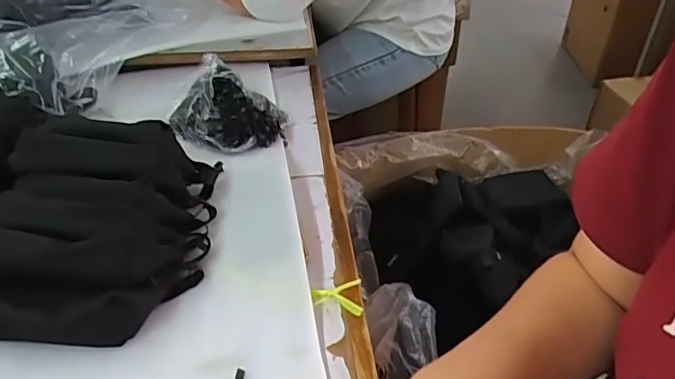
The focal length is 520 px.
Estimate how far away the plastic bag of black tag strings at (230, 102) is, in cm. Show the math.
Edge pixels: (187, 90), (286, 144)
Physical size ~ 16.0 cm
Size in the image = sqrt((286 - 187)**2 + (144 - 90)**2) = 113 px
Depth = focal length * physical size / size in the image = 520 * 16.0 / 113 = 73.6 cm
